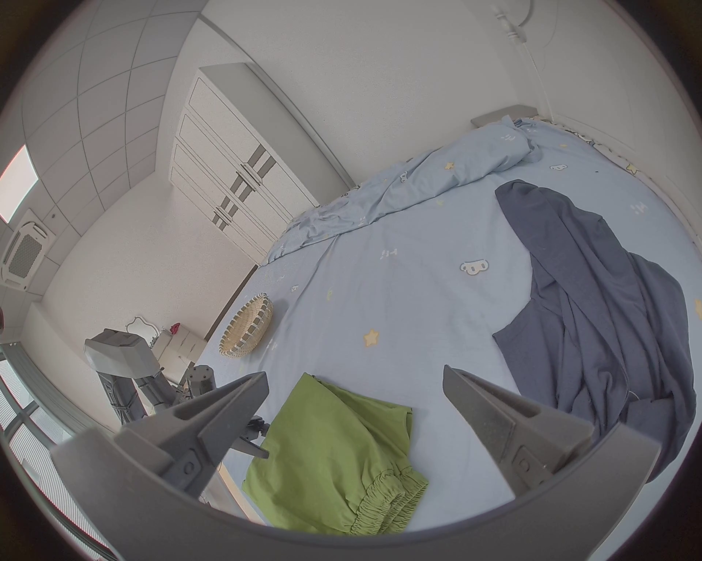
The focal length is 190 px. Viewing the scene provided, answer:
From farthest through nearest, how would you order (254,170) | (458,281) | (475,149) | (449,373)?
(254,170)
(475,149)
(458,281)
(449,373)

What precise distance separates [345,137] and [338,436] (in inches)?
72.13

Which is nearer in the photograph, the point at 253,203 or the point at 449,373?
the point at 449,373

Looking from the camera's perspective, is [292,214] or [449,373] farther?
[292,214]

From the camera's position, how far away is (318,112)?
1239mm

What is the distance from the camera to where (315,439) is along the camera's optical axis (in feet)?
0.746

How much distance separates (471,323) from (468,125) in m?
1.527

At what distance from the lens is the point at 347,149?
144.8 centimetres

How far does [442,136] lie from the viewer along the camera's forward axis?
3.640 feet

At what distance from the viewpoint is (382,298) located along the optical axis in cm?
40.5

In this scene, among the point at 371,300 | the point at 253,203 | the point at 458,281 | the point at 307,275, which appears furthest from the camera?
the point at 253,203

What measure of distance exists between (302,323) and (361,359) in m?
0.250

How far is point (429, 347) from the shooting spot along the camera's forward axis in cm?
27.2

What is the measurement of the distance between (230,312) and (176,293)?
95.98 inches

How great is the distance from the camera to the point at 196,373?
0.838 feet

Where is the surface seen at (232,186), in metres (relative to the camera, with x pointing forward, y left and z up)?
(1.495, 1.107, 0.884)

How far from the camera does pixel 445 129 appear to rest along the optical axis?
1.066 meters

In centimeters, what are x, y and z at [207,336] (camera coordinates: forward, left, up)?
(273.8, 247.9, -96.8)

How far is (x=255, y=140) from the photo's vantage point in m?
1.088

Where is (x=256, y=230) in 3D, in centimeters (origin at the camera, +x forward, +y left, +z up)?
(191.2, 103.4, 55.5)

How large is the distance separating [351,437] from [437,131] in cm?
170.7

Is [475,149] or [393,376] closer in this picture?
[393,376]

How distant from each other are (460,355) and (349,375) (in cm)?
19.3
